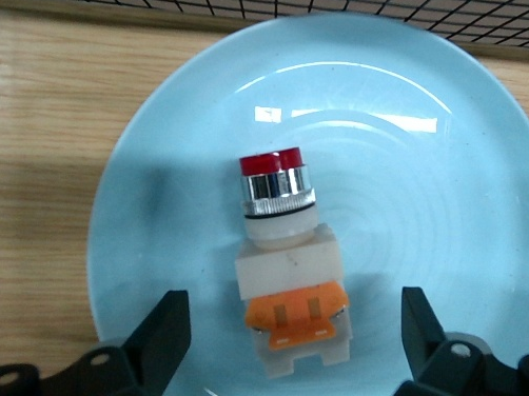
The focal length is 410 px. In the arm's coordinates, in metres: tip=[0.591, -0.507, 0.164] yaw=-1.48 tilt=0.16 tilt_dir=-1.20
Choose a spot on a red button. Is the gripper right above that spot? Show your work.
Red button: pixel (288, 279)
Where the gripper would land: (296, 302)
Gap right in the picture ≈ -0.005 m
Gap up in the picture ≈ 0.015 m
Picture right, in the arm's axes = (cos(yaw), sin(yaw)) = (cos(-1.48), sin(-1.48)) = (0.091, -0.996)
Picture up, in the arm's axes = (-sin(yaw), cos(yaw)) = (0.996, 0.091)
Move = gap right × picture right + gap up × picture up = -0.005 × (0.091, -0.996) + 0.015 × (0.996, 0.091) = (0.014, 0.006) m
Goal = tip + move = (0.591, -0.507) + (0.014, 0.006) = (0.605, -0.501) m
Distance to move = √(0.014² + 0.006²) = 0.015 m
Lined up (within 0.02 m)? 0.015 < 0.02, so yes
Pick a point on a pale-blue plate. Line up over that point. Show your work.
Pale-blue plate: pixel (436, 185)
Where the gripper would land: (296, 302)
Gap right in the picture ≈ 0.062 m
Gap up in the picture ≈ 0.044 m
Picture right, in the arm's axes = (cos(yaw), sin(yaw)) = (cos(-1.48), sin(-1.48)) = (0.091, -0.996)
Picture up, in the arm's axes = (-sin(yaw), cos(yaw)) = (0.996, 0.091)
Move = gap right × picture right + gap up × picture up = 0.062 × (0.091, -0.996) + 0.044 × (0.996, 0.091) = (0.049, -0.058) m
Goal = tip + move = (0.591, -0.507) + (0.049, -0.058) = (0.640, -0.565) m
Distance to move = √(0.049² + (-0.058)²) = 0.076 m
Lined up before moving (within 0.02 m)? 0.076 ≥ 0.02, so no
